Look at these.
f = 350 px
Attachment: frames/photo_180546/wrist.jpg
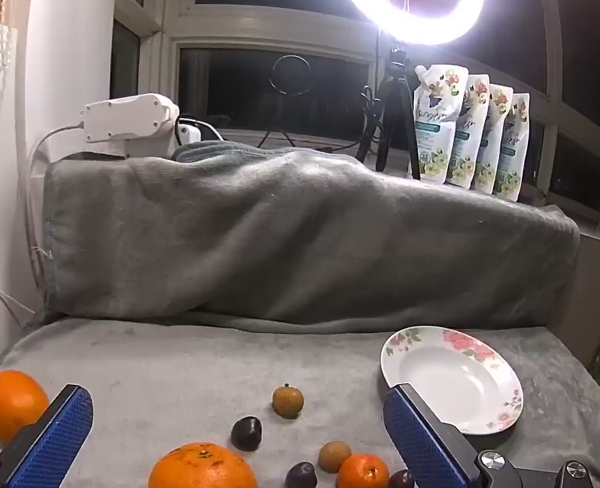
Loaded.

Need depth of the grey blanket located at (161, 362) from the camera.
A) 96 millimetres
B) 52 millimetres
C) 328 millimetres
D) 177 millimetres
C)
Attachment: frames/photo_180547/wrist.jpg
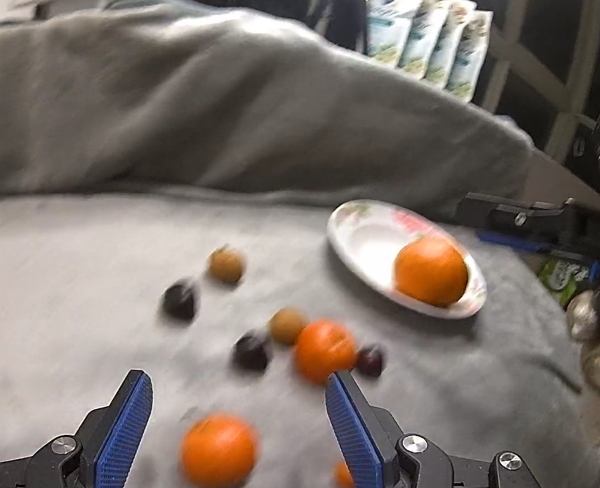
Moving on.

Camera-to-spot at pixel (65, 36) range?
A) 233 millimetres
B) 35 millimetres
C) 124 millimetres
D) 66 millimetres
A)
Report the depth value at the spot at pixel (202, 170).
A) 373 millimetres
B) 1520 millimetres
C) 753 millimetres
A)
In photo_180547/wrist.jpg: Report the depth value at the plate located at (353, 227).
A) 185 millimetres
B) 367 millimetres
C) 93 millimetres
B)
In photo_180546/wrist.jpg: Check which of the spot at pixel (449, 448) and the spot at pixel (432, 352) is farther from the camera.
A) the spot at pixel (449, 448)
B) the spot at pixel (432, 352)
B)
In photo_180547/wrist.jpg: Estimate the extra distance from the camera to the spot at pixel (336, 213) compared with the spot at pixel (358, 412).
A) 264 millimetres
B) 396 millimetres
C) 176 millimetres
A)
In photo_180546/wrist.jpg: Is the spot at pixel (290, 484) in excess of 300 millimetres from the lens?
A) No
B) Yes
A)
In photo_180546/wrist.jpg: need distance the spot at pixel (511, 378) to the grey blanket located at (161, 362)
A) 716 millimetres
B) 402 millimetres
B)
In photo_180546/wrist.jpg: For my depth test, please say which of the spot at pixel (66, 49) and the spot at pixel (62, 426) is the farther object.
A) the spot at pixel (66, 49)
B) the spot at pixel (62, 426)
A)
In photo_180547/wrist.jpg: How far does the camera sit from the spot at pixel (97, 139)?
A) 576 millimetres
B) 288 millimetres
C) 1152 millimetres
B)
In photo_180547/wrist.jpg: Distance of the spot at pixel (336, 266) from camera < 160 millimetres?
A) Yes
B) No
B)
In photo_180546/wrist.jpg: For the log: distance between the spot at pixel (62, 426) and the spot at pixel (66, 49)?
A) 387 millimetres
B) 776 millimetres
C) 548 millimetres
C)
